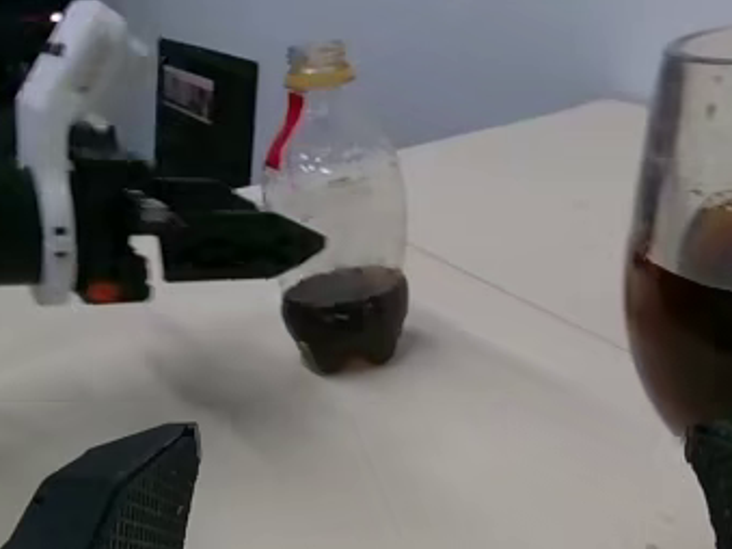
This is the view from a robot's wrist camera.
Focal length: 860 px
**Rotating the picture 90 degrees counterclockwise, which would sit farther left, the dark drink or the bottle at (333,178)?**
the bottle

**If each object's y is its pixel distance from the top edge of the image, which is nearer zero, the bottle at (333,178) or the dark drink?**
the bottle

